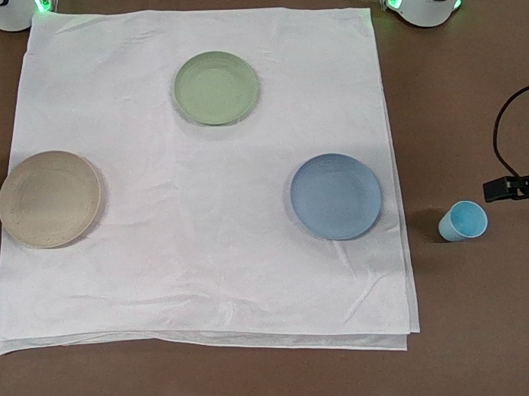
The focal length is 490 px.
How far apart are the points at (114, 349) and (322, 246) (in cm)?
49.0
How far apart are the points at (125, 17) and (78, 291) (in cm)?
70.1
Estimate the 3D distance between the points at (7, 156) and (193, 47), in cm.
52.7
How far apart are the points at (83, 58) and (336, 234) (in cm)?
75.9
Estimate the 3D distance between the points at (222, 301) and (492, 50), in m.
0.93
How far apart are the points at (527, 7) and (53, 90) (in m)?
1.25
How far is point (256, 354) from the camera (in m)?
1.01
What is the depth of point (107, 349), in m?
1.02
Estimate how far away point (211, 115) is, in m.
1.19
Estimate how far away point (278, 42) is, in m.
1.26
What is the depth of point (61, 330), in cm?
101.3
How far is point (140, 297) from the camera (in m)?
1.03
